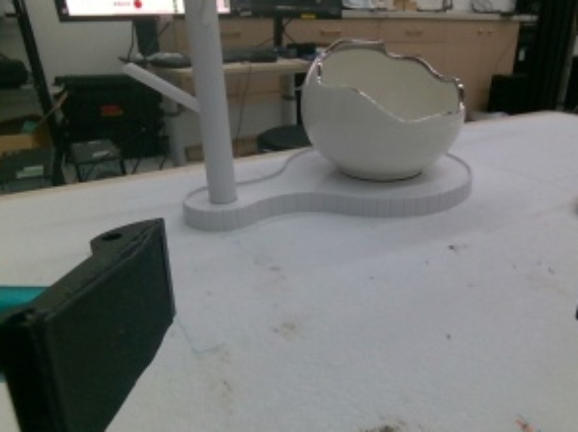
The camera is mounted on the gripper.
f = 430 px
Compared to 27 centimeters, is the eggshell-shaped bowl at (x=376, y=134) wider?
No

